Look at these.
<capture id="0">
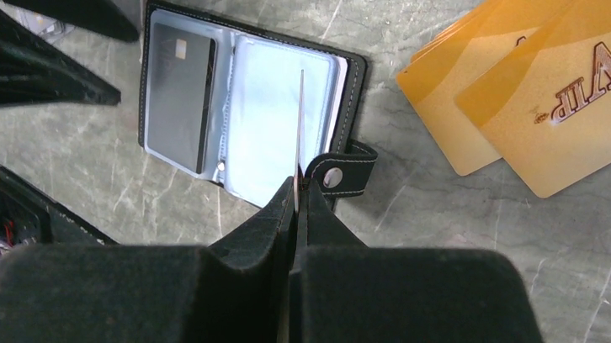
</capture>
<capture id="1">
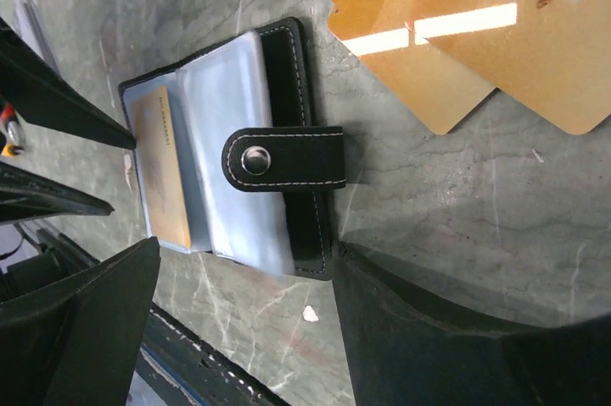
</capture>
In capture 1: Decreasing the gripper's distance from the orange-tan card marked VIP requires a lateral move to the left.
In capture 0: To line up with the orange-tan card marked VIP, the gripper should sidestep right.
